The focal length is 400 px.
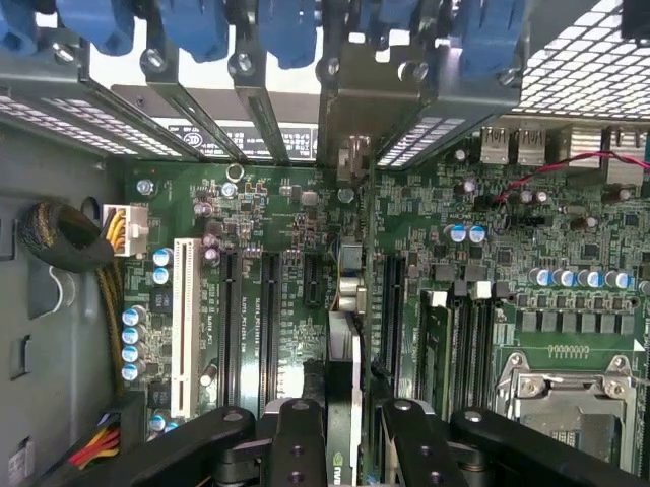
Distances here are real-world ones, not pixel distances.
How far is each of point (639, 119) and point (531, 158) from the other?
42mm

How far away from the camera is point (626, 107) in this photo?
154mm

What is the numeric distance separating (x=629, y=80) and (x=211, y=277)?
18.5 cm

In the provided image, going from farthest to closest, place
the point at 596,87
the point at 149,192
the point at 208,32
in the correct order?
the point at 149,192 → the point at 596,87 → the point at 208,32

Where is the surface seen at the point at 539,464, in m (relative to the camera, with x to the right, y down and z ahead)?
(0.043, 0.044, 0.080)

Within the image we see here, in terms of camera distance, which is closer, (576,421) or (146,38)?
(146,38)

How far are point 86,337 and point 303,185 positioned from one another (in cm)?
12.4

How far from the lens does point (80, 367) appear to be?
0.583 ft

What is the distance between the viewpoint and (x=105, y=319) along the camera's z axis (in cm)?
19.7

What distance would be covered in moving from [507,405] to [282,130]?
0.18 meters

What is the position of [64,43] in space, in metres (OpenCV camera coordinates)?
(-0.058, -0.046, 0.089)

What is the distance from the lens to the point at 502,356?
8.17 inches

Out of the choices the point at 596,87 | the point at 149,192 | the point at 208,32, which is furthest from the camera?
the point at 149,192

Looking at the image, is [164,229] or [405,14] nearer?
[405,14]

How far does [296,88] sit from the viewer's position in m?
0.10

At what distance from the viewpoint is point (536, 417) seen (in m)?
0.21

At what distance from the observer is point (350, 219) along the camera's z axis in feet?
0.67

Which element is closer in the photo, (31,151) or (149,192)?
(31,151)

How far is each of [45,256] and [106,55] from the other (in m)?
0.08

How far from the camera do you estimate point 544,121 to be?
0.560 feet

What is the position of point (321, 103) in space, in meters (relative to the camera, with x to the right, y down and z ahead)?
(-0.001, -0.040, 0.110)

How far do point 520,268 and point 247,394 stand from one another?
15.5 centimetres

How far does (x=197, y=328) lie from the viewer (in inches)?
7.84
